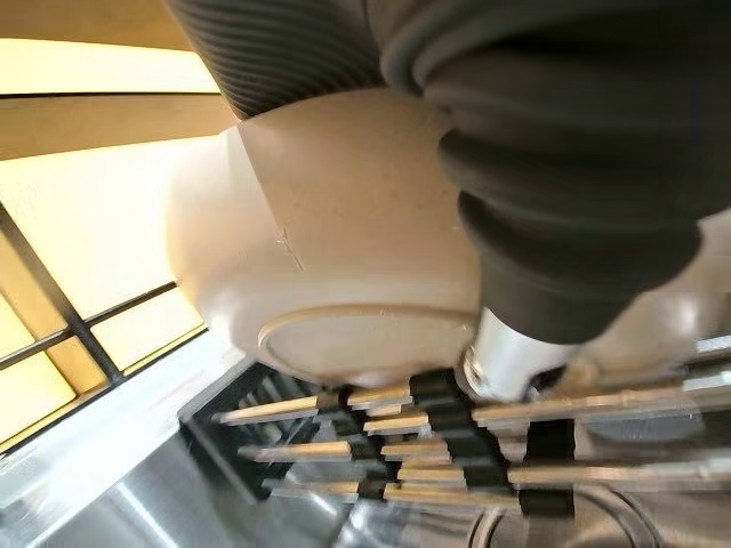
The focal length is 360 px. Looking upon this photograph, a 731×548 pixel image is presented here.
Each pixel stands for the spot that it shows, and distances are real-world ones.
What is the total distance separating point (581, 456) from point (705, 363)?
4.5 centimetres

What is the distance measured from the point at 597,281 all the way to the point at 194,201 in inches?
4.27

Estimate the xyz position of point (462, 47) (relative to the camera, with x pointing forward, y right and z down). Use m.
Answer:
(0.047, 0.011, -0.032)

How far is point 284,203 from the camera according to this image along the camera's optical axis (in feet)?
0.33

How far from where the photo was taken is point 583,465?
4.42 inches

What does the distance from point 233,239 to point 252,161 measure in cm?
2.3

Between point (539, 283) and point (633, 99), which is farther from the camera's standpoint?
point (539, 283)

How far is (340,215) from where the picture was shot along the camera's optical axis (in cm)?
9.9

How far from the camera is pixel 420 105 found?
0.08m

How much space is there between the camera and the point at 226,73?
8.7 centimetres

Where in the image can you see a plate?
[342, 262]

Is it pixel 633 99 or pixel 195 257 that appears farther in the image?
pixel 195 257

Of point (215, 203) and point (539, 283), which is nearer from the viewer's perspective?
point (539, 283)

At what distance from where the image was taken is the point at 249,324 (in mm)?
122

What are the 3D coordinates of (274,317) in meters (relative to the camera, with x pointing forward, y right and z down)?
(0.114, -0.031, 0.008)

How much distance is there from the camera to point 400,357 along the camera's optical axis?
11.0cm

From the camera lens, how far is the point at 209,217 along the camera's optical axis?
0.363 feet

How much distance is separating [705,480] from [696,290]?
0.188 feet
